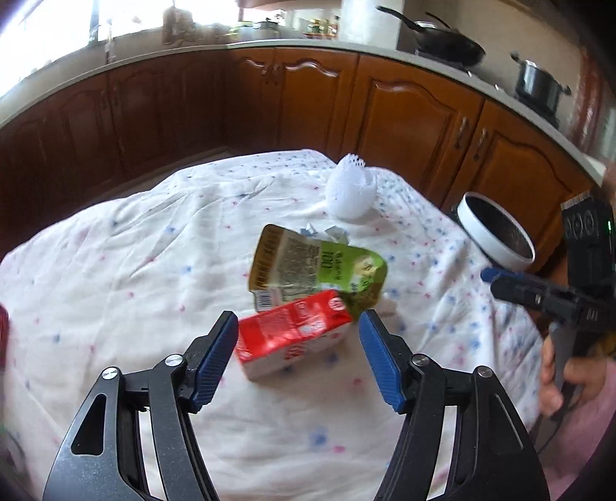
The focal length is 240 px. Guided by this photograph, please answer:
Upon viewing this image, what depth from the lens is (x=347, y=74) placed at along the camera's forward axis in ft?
2.203

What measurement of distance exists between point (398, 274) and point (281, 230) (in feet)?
0.500

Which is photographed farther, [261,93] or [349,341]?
[261,93]

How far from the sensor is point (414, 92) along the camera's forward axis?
0.556m

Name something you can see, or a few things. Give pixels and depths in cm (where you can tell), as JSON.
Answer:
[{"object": "bin", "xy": [499, 237]}, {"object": "white foam net", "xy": [349, 189]}, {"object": "dotted tablecloth", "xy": [154, 247], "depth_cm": 24.1}, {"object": "red carton", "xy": [295, 336], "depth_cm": 15.0}, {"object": "green pouch", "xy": [320, 270], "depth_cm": 19.5}]

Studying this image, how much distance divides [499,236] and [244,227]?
53.9 cm

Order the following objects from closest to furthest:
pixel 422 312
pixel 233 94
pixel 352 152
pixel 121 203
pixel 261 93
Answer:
pixel 422 312
pixel 121 203
pixel 352 152
pixel 261 93
pixel 233 94

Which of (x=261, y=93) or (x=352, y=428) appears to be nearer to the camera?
(x=352, y=428)

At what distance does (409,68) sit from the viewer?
1.686ft

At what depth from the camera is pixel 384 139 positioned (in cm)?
72.8

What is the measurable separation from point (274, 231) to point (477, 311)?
254 millimetres

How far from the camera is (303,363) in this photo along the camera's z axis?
0.177 m

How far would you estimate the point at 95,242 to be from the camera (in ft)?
0.762

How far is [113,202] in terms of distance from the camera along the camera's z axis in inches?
11.62

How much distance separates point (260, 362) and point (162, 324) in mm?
104

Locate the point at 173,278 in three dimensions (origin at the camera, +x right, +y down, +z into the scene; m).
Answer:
(-0.125, 0.025, 0.218)

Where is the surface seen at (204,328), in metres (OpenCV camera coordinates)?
(-0.079, 0.065, 0.186)

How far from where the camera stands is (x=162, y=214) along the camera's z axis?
10.95 inches
